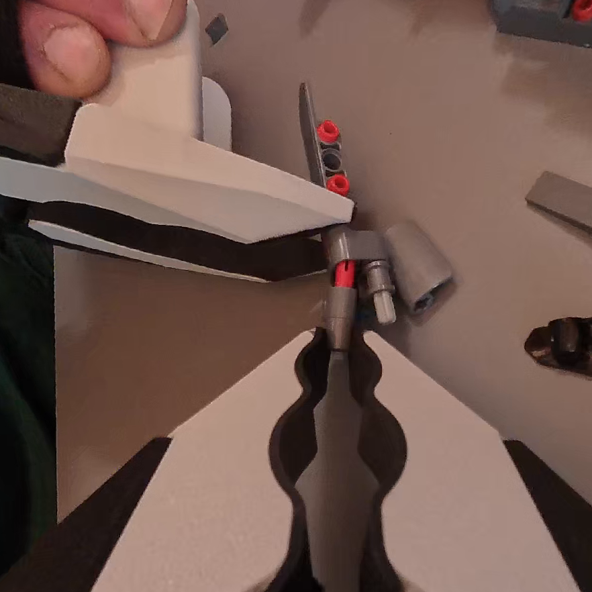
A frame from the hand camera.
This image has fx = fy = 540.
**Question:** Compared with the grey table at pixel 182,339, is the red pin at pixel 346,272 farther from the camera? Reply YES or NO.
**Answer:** NO.

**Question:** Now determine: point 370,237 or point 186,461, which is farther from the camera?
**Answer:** Point 370,237 is deeper.

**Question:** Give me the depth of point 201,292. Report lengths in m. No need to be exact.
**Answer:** I'd say 0.21 m.

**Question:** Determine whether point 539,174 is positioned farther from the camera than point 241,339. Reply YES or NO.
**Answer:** NO.

